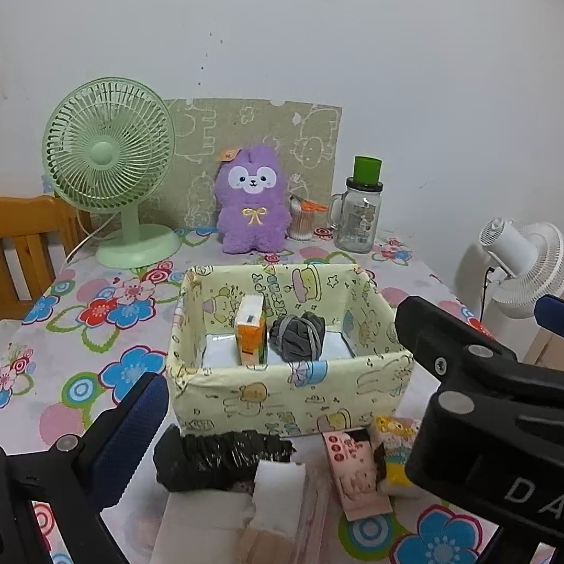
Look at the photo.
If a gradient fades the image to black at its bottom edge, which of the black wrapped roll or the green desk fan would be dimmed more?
the black wrapped roll

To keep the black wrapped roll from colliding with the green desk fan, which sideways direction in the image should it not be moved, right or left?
left

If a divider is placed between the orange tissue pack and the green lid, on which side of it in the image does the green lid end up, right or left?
right

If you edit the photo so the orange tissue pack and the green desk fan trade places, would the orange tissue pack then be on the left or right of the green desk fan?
left

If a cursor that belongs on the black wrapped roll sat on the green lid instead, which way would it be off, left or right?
right

